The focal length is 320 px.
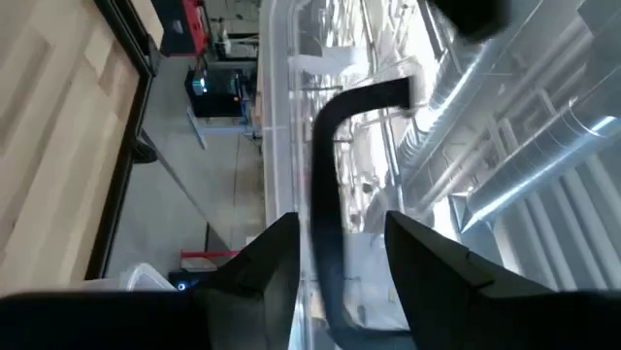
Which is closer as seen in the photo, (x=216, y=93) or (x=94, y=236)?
(x=94, y=236)

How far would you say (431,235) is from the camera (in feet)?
0.27

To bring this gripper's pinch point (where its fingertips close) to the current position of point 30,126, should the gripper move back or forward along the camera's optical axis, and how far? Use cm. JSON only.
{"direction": "forward", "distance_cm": 25.4}

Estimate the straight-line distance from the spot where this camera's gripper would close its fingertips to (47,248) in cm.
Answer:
44.0

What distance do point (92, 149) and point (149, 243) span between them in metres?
1.98

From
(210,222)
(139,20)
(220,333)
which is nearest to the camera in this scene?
(220,333)

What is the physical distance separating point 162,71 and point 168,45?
0.741 feet

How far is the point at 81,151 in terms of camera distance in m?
0.45

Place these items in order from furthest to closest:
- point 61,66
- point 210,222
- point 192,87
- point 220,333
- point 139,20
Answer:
point 210,222, point 192,87, point 139,20, point 61,66, point 220,333

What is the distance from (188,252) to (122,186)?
262.7 centimetres

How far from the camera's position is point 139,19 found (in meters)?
0.59

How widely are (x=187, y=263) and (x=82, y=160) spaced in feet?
8.72

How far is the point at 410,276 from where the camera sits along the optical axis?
8.4cm

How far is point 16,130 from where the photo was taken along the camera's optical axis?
34.6 cm

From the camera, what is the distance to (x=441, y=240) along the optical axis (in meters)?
0.08

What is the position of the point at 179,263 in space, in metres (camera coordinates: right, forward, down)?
(-1.132, 2.702, 0.786)

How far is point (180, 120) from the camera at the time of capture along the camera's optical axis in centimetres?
283.6

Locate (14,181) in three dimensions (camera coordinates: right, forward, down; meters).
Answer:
(-0.324, 0.342, 0.010)

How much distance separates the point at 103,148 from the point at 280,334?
21.01 inches

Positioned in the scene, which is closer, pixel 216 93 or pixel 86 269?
pixel 86 269

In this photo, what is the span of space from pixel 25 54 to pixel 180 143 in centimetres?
260.2

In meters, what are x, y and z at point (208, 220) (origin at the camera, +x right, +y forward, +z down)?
(-1.161, 3.573, 0.539)

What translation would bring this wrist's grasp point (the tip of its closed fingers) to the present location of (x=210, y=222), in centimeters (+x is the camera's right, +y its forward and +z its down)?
(-117.9, 355.6, 55.7)

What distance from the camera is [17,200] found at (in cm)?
34.5

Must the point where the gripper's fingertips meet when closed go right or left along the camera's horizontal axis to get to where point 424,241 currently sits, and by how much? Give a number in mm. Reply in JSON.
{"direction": "right", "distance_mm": 18}

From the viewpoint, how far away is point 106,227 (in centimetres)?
49.2

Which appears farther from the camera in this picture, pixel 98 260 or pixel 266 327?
pixel 98 260
